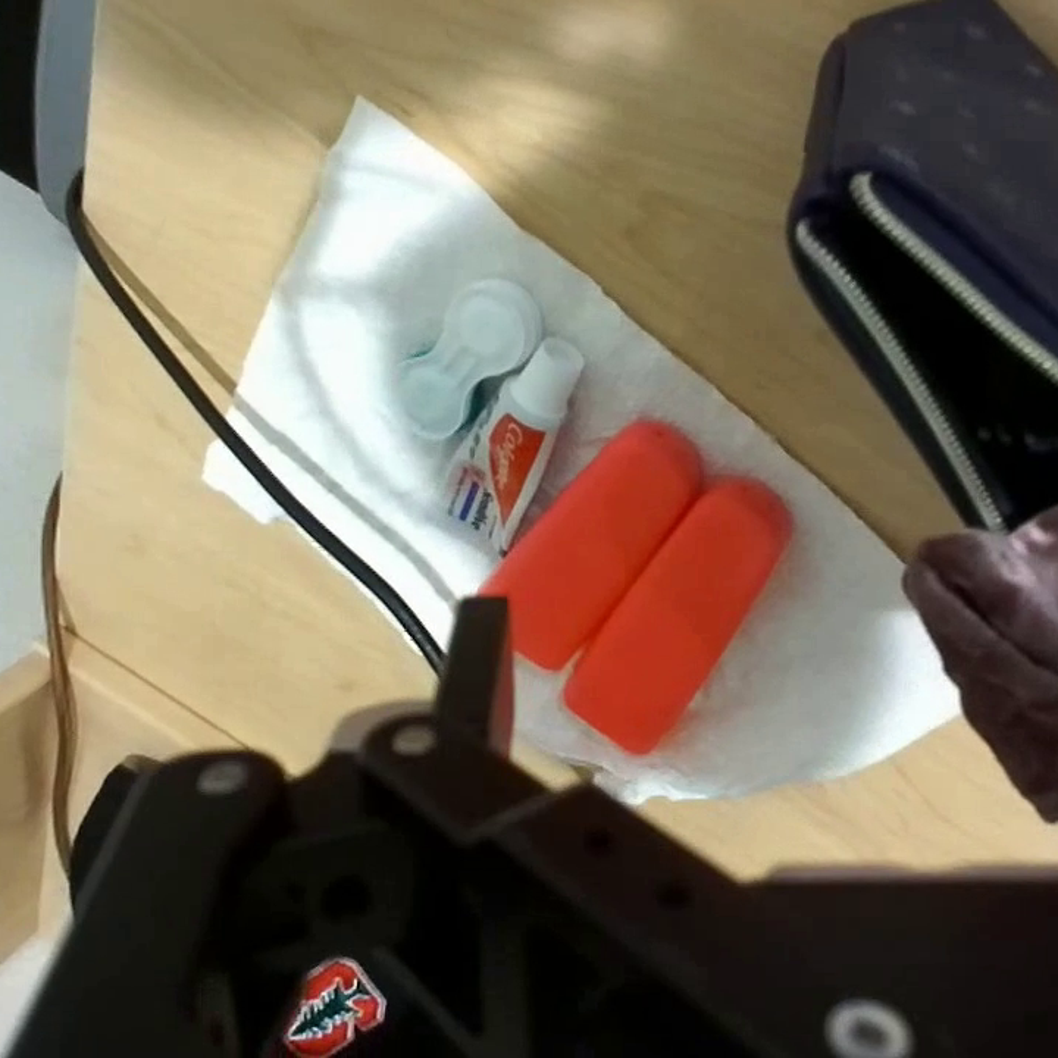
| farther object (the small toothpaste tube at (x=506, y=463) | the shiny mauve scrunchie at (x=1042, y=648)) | The small toothpaste tube |
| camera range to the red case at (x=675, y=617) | 36.8 cm |
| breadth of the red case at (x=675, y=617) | 3.9 cm |
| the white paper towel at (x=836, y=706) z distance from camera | 37.4 cm |
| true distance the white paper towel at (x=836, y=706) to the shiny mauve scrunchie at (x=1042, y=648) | 20.1 cm |
